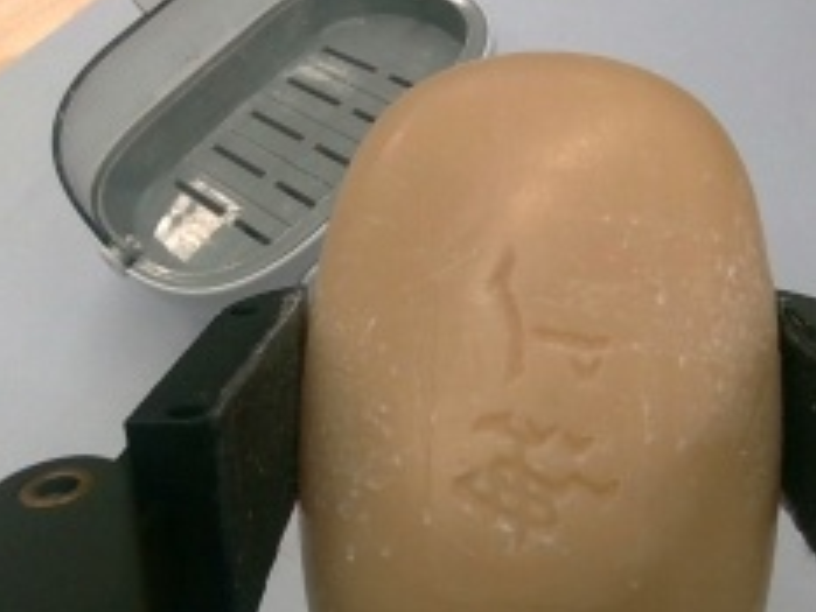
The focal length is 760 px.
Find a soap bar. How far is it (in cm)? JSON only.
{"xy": [541, 403], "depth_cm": 8.2}
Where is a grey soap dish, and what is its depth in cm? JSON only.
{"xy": [222, 106], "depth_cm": 24.0}
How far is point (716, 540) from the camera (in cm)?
8.4
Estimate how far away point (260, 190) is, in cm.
22.5
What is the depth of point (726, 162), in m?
0.099
